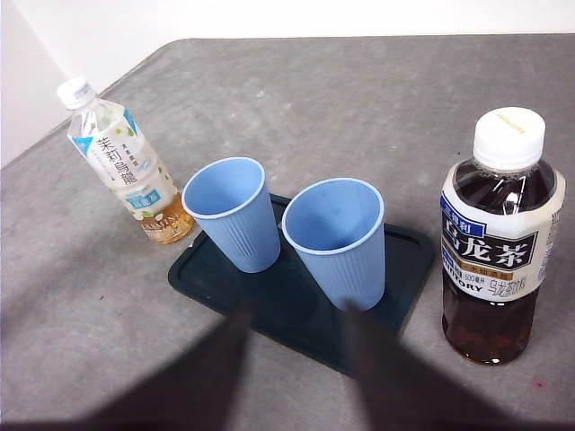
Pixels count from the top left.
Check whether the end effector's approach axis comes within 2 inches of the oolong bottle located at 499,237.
Nope.

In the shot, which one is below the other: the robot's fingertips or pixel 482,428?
Pixel 482,428.

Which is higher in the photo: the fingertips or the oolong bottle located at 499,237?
The oolong bottle located at 499,237.

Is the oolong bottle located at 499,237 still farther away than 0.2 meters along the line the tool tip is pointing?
Nope.

